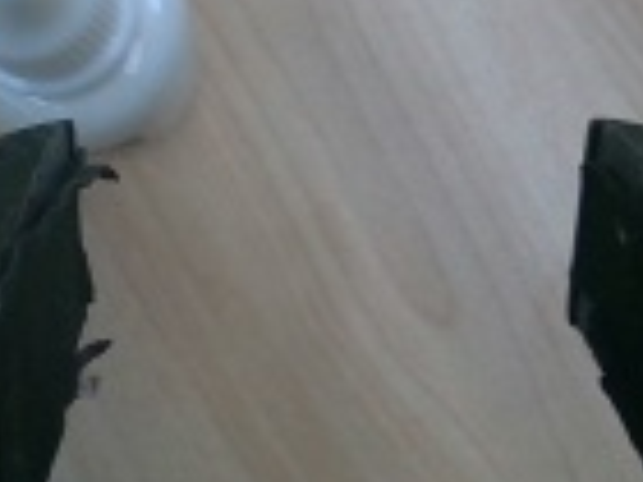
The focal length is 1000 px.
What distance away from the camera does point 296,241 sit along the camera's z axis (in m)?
0.175

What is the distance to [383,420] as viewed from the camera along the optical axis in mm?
179

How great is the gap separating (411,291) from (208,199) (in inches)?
1.53

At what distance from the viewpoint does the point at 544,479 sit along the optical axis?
0.599ft

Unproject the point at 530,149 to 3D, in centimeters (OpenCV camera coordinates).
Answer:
(3.6, -1.7, 17.8)

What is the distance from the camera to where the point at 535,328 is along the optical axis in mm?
180

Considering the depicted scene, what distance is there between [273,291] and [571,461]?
2.38 inches

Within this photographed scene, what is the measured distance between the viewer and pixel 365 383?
0.178 m

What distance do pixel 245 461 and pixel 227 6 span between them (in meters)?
0.079

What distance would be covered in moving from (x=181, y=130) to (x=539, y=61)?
0.211 ft

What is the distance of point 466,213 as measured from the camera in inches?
7.00

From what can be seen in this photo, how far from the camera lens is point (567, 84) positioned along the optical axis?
0.584ft

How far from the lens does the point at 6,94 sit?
0.415ft

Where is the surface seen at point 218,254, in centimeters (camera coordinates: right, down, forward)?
(-1.8, 0.2, 17.4)

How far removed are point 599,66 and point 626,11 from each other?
11 mm

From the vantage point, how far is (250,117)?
173 millimetres

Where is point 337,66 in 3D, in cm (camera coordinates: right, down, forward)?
(0.3, -3.1, 17.4)
